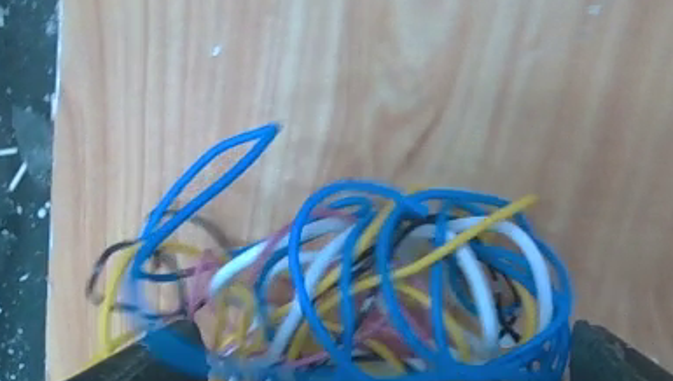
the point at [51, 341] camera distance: 20.4 cm.
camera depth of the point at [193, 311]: 18.6 cm.
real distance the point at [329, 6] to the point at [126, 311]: 9.2 cm.
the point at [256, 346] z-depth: 15.5 cm.
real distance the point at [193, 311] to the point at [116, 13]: 7.2 cm.
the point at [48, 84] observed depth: 20.4 cm.
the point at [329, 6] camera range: 16.9 cm.
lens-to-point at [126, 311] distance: 19.6 cm.
